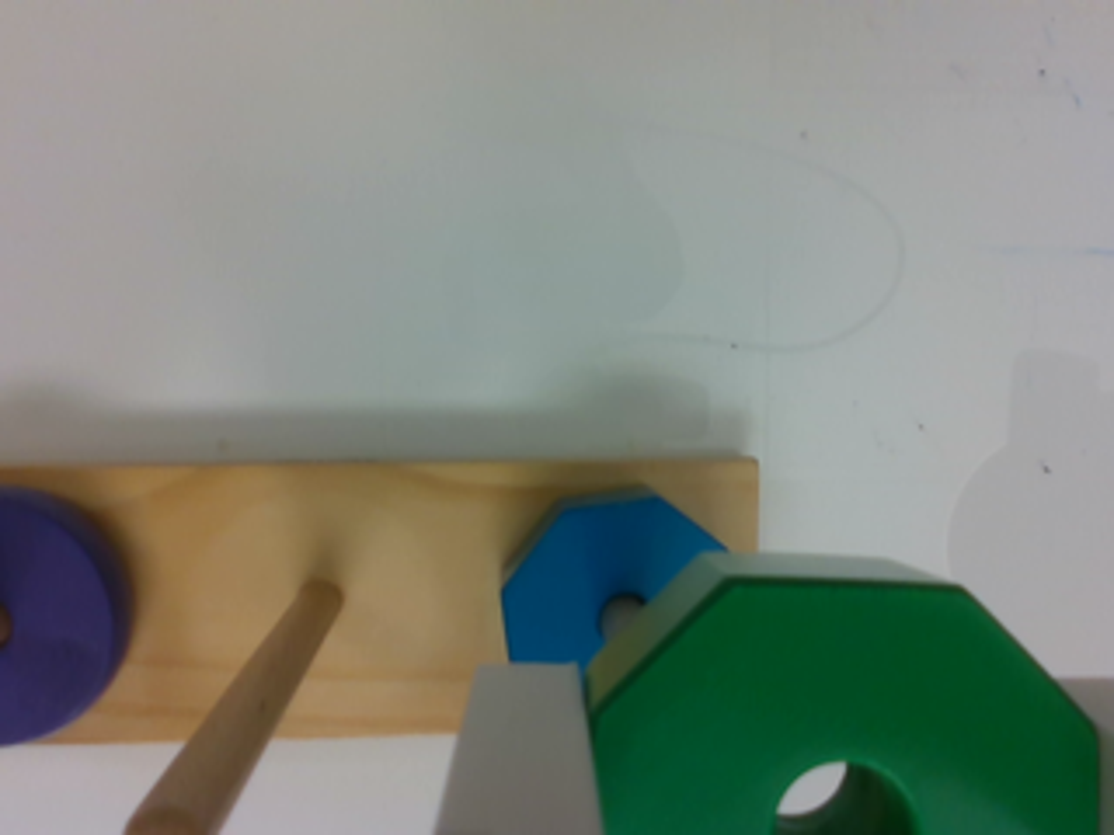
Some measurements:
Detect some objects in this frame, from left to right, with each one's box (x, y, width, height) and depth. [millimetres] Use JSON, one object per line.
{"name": "wooden peg board", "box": [0, 459, 759, 282], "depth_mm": 329}
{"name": "purple round block", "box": [0, 491, 129, 254], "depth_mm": 310}
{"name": "blue octagonal block", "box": [501, 491, 223, 180], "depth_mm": 306}

